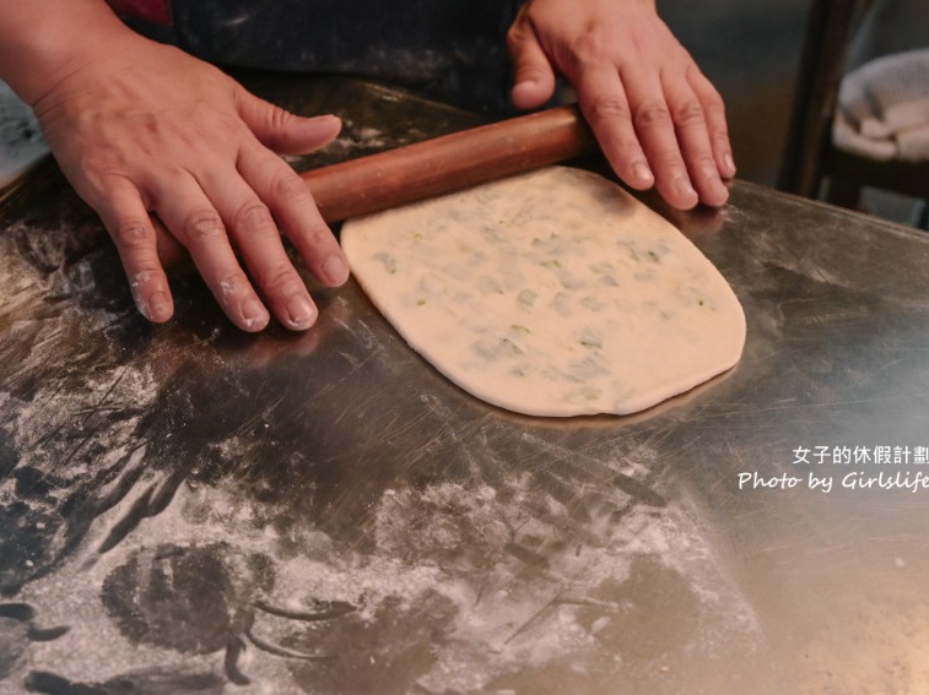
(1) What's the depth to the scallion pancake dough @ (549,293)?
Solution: 94.0 cm
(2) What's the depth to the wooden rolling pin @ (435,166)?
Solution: 96.9 cm
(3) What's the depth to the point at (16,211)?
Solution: 97.1 cm
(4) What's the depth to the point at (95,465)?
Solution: 84.2 cm
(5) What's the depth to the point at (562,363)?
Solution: 89.8 cm
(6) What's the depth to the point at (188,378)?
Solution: 88.4 cm
